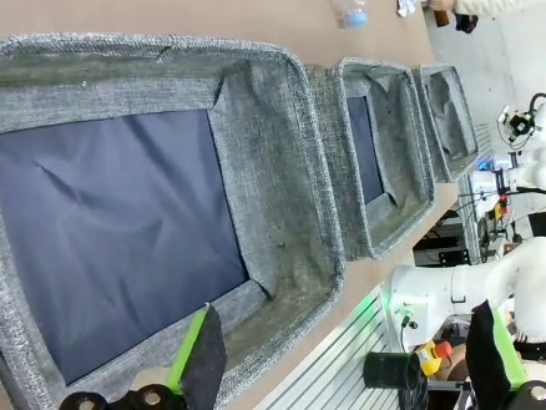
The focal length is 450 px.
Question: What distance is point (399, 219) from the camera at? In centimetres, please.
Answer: 63.6 cm

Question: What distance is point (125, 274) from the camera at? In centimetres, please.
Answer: 30.9 cm

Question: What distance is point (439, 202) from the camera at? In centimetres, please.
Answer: 94.8 cm

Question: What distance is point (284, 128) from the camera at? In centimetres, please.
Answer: 39.1 cm

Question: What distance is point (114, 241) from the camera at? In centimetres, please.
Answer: 30.5 cm

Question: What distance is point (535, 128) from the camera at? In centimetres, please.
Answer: 169.1 cm

